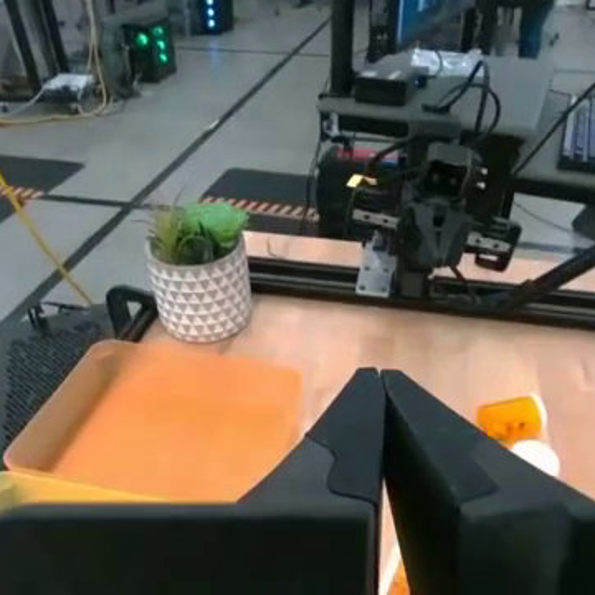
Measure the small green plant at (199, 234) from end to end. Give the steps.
Actual size ≈ 11.3 cm
Endpoints: (149, 234), (240, 234)
Apparent size = 240 − 149 = 91 px
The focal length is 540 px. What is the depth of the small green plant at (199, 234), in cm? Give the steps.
Depth = focal length × actual size / apparent size = 540 × 11.3 / 91 = 67.1 cm
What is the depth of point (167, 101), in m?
4.18
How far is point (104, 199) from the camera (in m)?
2.89
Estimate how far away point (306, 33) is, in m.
5.75
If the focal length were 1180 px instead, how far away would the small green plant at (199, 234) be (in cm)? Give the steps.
Depth = focal length × actual size / apparent size = 1180 × 11.3 / 91 = 146.5 cm
